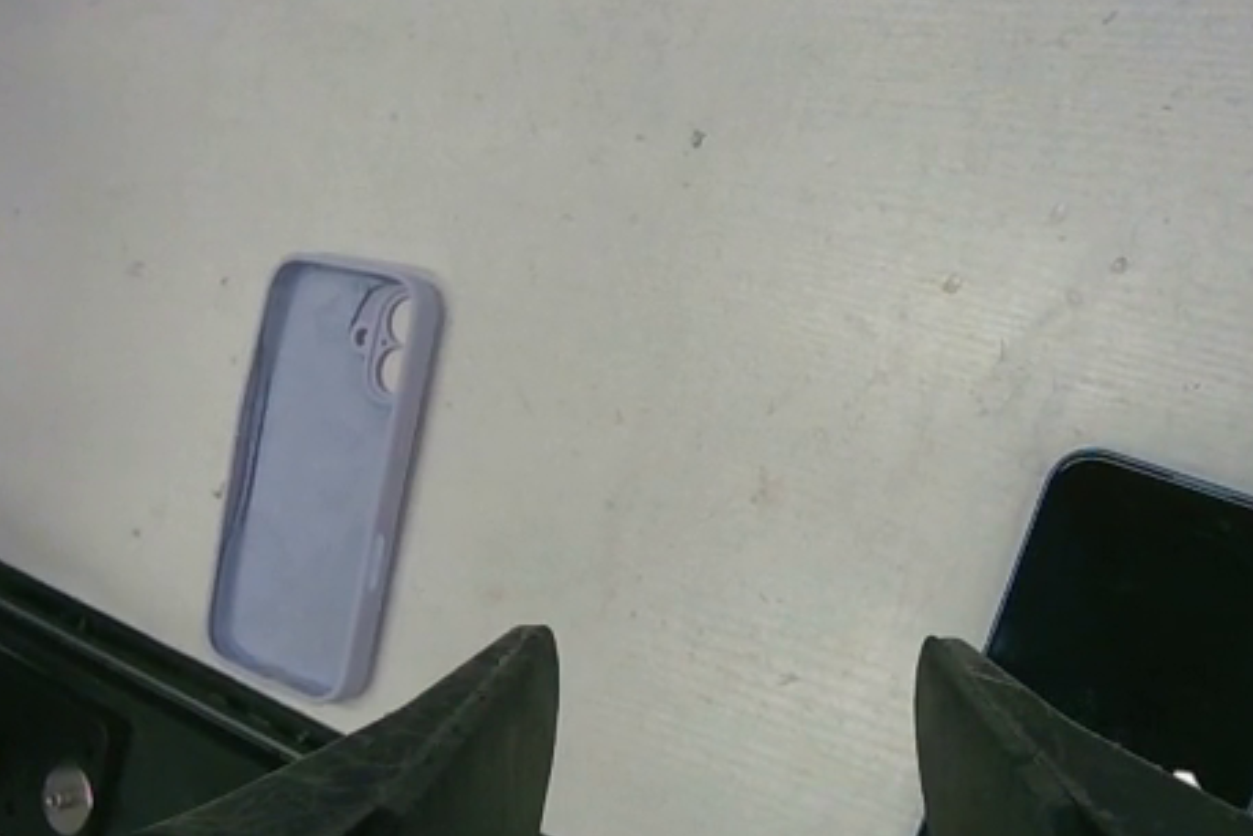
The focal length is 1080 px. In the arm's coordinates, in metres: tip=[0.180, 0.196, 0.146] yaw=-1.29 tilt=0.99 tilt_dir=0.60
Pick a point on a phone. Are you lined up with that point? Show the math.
Phone: at (1166, 604)
Spot straight below the gripper: (987, 614)
Error right in the picture ≈ 0.045 m
Error up in the picture ≈ 0.003 m
Picture right, in the arm's axes = (cos(yaw), sin(yaw)) = (cos(-1.29), sin(-1.29)) = (0.277, -0.961)
Picture up, in the arm's axes = (-sin(yaw), cos(yaw)) = (0.961, 0.277)
Move = error right × picture right + error up × picture up = 0.045 × (0.277, -0.961) + 0.003 × (0.961, 0.277) = (0.015, -0.042) m
Goal = tip + move = (0.180, 0.196) + (0.015, -0.042) = (0.195, 0.154) m
Distance to move = √(0.015² + (-0.042)²) = 0.045 m
Lined up (within 0.02 m)? 0.045 ≥ 0.02, so no
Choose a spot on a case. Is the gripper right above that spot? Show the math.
Case: at (352, 330)
Spot straight below the gripper: (987, 614)
Error right in the picture ≈ -0.223 m
Error up in the picture ≈ 0.094 m
Picture right, in the arm's axes = (cos(yaw), sin(yaw)) = (cos(-1.29), sin(-1.29)) = (0.277, -0.961)
Picture up, in the arm's axes = (-sin(yaw), cos(yaw)) = (0.961, 0.277)
Move = error right × picture right + error up × picture up = -0.223 × (0.277, -0.961) + 0.094 × (0.961, 0.277) = (0.029, 0.240) m
Goal = tip + move = (0.180, 0.196) + (0.029, 0.240) = (0.209, 0.436) m
Distance to move = √(0.029² + 0.240²) = 0.242 m
Lined up (within 0.02 m)? 0.242 ≥ 0.02, so no
